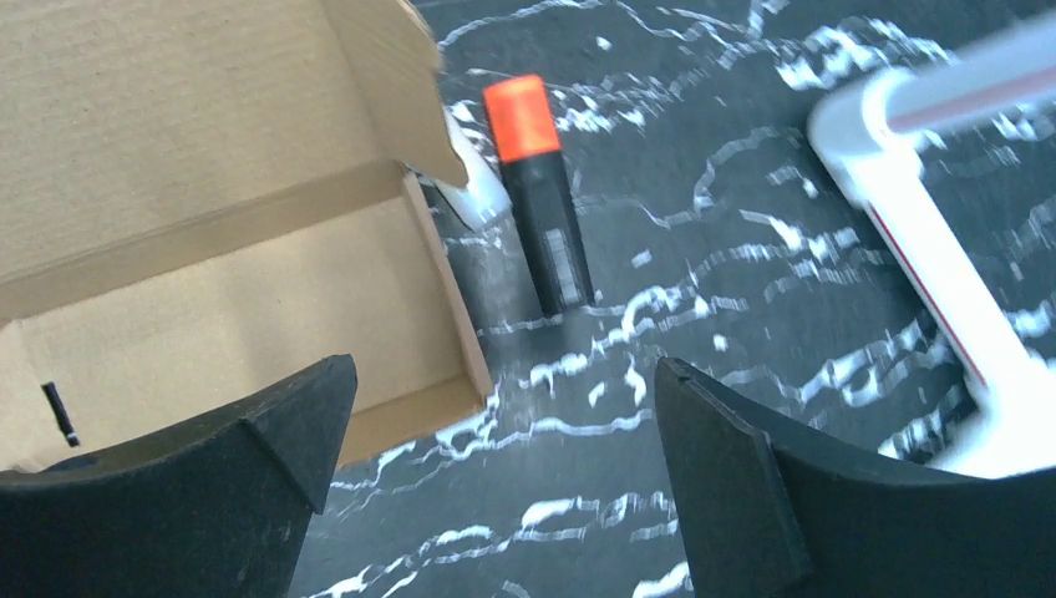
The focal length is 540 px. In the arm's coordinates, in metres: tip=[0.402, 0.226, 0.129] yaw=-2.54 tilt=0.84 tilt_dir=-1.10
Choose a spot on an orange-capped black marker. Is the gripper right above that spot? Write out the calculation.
Orange-capped black marker: at (514, 99)
Going straight down, the gripper lands at: (475, 333)
Gap right in the picture ≈ 0.017 m
Gap up in the picture ≈ 0.102 m
Picture right, in the arm's axes = (cos(yaw), sin(yaw)) = (cos(-2.54), sin(-2.54)) = (-0.824, -0.566)
Picture up, in the arm's axes = (-sin(yaw), cos(yaw)) = (0.566, -0.824)
Move = gap right × picture right + gap up × picture up = 0.017 × (-0.824, -0.566) + 0.102 × (0.566, -0.824) = (0.044, -0.094) m
Goal = tip + move = (0.402, 0.226) + (0.044, -0.094) = (0.446, 0.132) m
Distance to move = √(0.044² + (-0.094)²) = 0.104 m
Lined up (within 0.02 m)? 0.104 ≥ 0.02, so no
